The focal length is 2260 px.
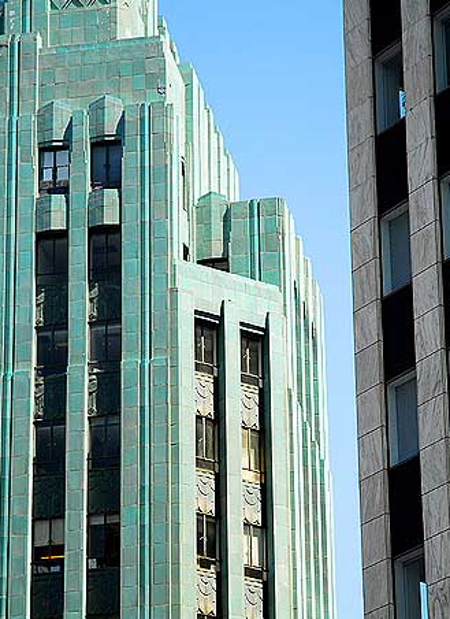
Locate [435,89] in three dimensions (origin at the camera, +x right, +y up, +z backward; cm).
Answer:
(635, 661, -6833)

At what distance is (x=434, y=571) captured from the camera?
205 ft

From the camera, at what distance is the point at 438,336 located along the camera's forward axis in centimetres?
6505

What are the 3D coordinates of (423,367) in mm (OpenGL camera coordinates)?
(5728, -1679, -65346)

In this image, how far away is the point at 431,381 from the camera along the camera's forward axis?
64713mm

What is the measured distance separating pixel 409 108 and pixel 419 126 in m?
1.05

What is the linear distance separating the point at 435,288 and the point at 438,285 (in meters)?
0.12

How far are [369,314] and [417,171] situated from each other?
4552 millimetres

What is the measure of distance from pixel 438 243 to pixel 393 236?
3561 mm

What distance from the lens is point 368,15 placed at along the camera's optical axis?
239ft

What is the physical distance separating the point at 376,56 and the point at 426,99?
4.16 meters

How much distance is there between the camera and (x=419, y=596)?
64.1 metres

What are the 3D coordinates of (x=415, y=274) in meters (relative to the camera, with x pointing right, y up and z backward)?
(5.61, 1.03, -66.84)

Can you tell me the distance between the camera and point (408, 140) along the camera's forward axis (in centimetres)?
6899

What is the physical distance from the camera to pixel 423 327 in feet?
216

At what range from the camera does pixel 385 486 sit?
216ft

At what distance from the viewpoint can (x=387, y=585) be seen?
6466 cm

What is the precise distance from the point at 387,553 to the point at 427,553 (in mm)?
2282
